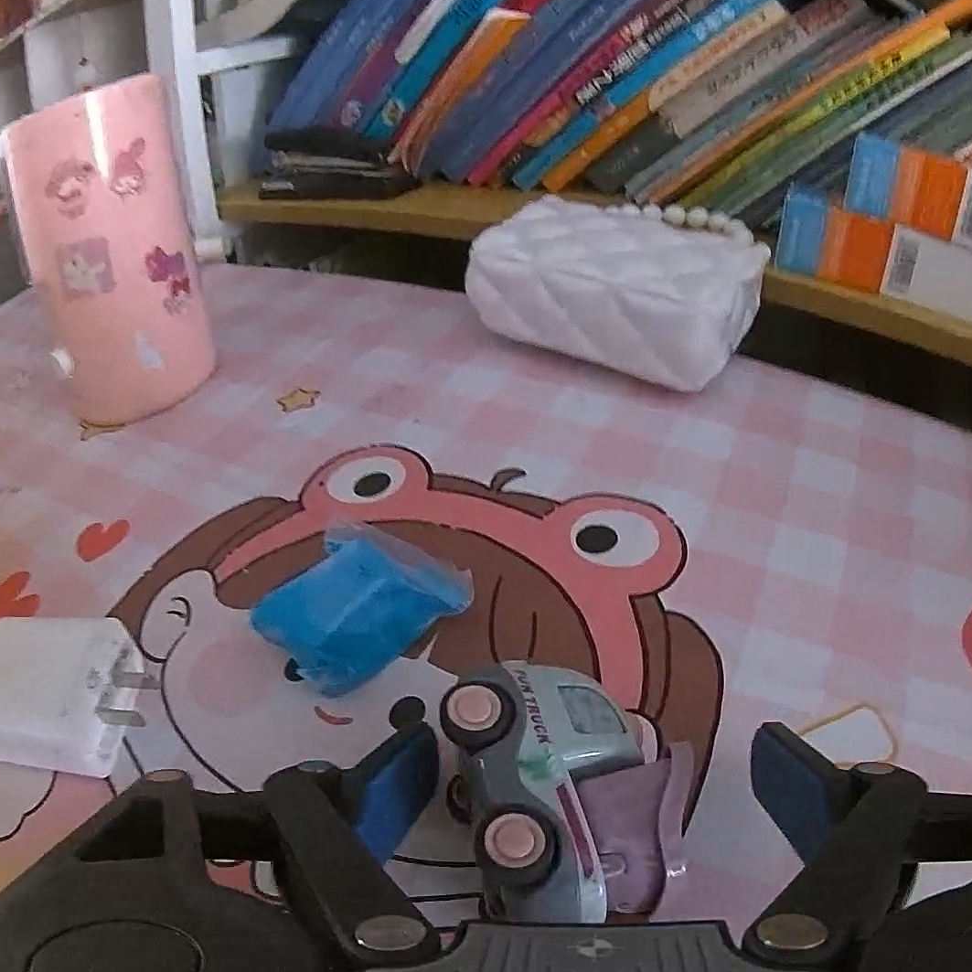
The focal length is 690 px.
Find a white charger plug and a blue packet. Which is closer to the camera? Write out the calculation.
White charger plug: at (48, 694), depth: about 13.7 cm
Blue packet: at (355, 619), depth: about 17.3 cm
Comparison: 13.7 < 17.3
Closer: white charger plug
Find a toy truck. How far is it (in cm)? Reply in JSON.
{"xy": [546, 786], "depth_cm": 11.9}
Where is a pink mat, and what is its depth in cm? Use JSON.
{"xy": [798, 530], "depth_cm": 23.4}
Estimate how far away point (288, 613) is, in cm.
17.1
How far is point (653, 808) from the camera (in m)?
0.12
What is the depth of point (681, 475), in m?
0.25
